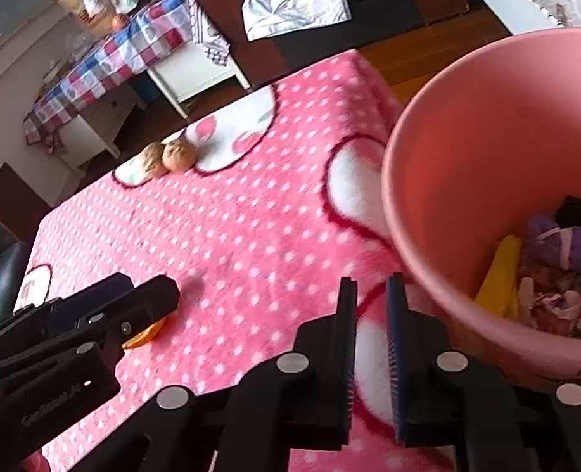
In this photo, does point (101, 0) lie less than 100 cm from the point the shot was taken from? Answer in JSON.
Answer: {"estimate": false}
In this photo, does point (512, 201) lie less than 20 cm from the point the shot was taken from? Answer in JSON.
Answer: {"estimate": false}
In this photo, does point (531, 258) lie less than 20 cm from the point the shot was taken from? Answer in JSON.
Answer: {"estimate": false}
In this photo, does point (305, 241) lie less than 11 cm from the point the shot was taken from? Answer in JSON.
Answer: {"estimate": false}
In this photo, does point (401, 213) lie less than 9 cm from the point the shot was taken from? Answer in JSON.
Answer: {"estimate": false}
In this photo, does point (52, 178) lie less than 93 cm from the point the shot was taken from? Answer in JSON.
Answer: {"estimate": false}
